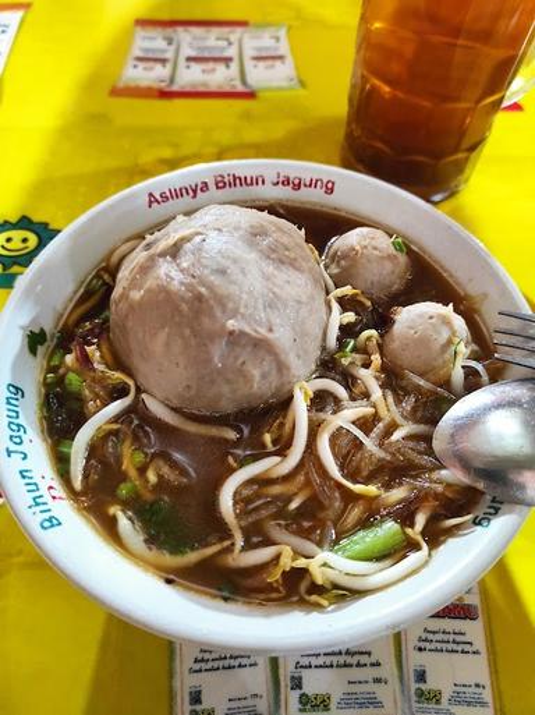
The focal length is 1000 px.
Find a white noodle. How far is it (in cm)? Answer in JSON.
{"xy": [92, 428], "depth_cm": 39.7}
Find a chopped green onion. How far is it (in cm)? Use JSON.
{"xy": [372, 541], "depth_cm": 37.4}
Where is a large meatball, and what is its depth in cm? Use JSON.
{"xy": [219, 311], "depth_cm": 37.8}
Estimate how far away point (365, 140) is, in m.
0.528
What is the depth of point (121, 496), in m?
0.388
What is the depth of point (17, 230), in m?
0.503
